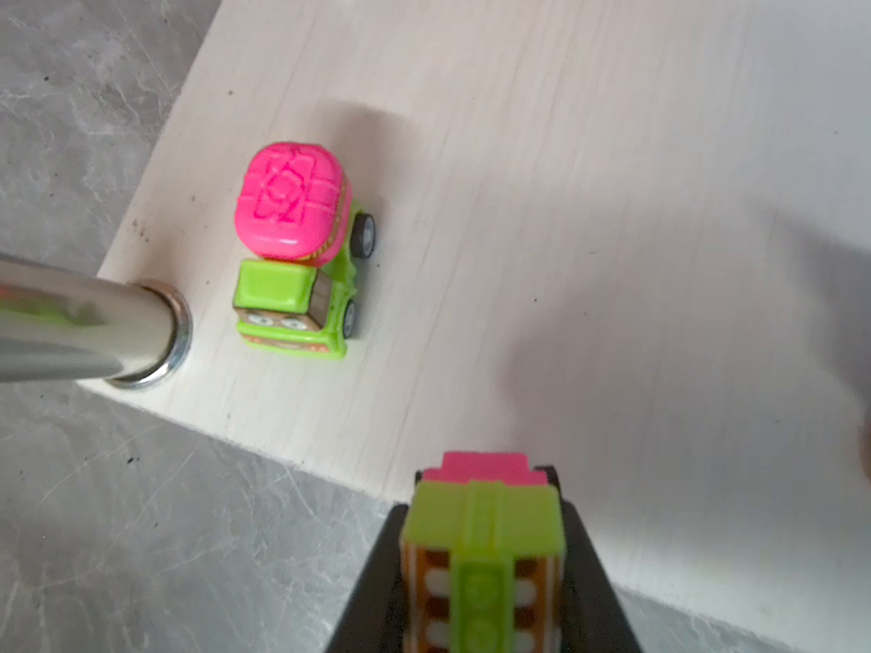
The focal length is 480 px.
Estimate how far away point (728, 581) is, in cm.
13.1
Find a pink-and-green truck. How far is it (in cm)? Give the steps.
Position in the image: (483, 551)
Opposite edges: (402, 574), (560, 574)
Apparent size = 560 - 402 = 158 px
Actual size ≈ 2.4 cm
Distance from the camera = focal length × actual size / apparent size = 480 × 2.4 / 158 = 7.3 cm
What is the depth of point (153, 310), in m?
0.138
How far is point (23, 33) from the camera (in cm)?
24.1
